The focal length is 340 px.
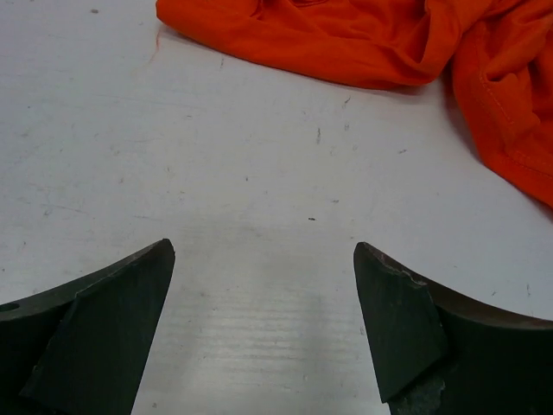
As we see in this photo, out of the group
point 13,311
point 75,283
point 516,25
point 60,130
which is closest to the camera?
point 13,311

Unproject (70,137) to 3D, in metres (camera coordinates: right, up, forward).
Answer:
(-0.145, 0.053, 0.235)

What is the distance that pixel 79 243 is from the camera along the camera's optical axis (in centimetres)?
20.1

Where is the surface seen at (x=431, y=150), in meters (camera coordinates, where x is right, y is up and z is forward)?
(0.118, 0.047, 0.257)

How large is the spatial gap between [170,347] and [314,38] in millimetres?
256

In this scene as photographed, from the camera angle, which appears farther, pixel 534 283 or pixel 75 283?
pixel 534 283

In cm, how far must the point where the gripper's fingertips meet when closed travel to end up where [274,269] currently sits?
5.7

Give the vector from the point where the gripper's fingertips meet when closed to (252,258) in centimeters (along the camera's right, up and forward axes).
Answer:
(-0.8, -1.1, 5.7)

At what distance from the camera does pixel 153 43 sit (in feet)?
0.933

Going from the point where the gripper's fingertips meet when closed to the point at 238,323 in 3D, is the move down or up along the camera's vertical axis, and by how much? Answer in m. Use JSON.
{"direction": "down", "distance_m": 0.045}

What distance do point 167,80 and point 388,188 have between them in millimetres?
189

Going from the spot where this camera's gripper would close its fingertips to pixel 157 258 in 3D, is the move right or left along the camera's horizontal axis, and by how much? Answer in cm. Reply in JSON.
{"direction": "left", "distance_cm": 4.0}

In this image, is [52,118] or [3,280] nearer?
[3,280]

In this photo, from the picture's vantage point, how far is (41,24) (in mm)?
284

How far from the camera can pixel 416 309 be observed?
0.280 feet

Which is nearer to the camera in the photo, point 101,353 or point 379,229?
point 101,353

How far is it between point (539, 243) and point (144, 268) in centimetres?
25.1

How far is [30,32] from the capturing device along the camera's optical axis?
0.915 feet

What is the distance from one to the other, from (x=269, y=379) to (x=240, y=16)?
0.274 metres

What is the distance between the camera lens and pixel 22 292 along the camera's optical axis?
0.608ft

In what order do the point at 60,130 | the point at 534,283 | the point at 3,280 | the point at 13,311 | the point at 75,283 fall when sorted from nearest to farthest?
1. the point at 13,311
2. the point at 75,283
3. the point at 3,280
4. the point at 534,283
5. the point at 60,130

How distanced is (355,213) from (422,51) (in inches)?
6.02

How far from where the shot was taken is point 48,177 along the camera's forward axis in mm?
219

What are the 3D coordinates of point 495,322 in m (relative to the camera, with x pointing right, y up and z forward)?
(0.042, -0.021, 0.064)

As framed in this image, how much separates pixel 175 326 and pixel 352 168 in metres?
0.156

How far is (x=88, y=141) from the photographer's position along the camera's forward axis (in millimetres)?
234

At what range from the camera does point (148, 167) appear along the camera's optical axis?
9.02 inches
